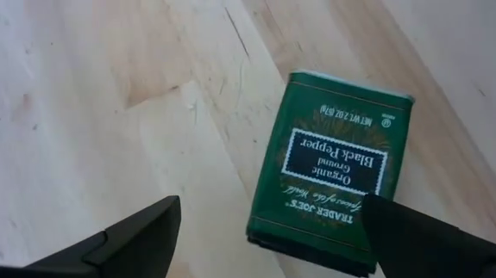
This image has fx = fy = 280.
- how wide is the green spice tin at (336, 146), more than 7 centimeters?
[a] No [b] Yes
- a
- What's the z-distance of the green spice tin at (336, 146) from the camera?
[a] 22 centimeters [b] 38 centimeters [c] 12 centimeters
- c
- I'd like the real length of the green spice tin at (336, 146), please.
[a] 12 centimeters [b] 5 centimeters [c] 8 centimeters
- c
